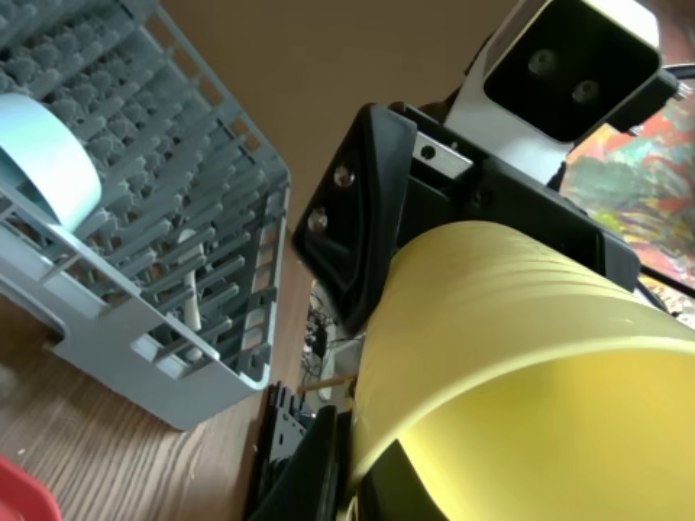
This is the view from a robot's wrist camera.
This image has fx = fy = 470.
**how far away is point 689,135 from the camera in this shot
Roughly is fine. Say it as you would aloud.**
Two hundred twenty-two centimetres

**How far away from the viewer does point 361,488 sit? Roughly is fine. Say it as you would aloud.**
Seven centimetres

**For this image, is the camera closer to point 647,154 or not, when compared with point 97,158?**
Nope

